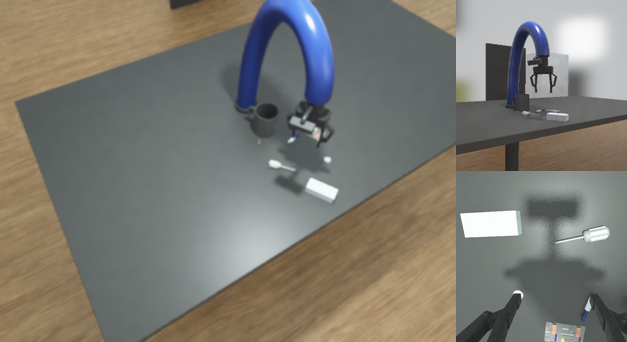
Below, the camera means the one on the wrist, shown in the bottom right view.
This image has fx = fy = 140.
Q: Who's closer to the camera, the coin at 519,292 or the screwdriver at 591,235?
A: screwdriver
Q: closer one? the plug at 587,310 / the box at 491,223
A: box
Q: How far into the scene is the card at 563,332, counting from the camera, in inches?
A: 12.1
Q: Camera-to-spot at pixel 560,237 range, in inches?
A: 9.9
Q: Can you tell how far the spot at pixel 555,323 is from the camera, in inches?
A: 11.9
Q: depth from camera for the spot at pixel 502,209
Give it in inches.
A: 9.8
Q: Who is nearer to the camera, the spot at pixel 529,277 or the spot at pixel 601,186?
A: spot at pixel 601,186
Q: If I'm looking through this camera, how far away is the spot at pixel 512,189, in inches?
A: 9.4
